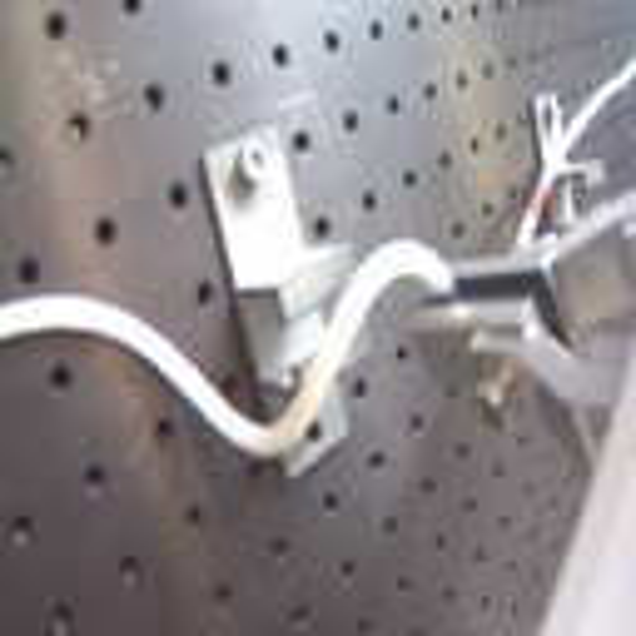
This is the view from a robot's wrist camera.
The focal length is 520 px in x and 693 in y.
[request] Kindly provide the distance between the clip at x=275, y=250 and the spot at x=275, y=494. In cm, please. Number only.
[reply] 6.2
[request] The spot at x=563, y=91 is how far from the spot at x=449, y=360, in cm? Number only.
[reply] 23.8
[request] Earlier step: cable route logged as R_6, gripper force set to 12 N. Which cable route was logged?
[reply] Route R_6
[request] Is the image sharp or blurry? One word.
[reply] Blurry
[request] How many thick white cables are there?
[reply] There is one thick white cable.
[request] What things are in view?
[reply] A metal board with rows of holes, metal brackets, a thick white cable, a thinner white cable with a red band, and a grey and black connector-like part.
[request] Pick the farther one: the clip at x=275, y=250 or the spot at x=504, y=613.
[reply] spot at x=504, y=613
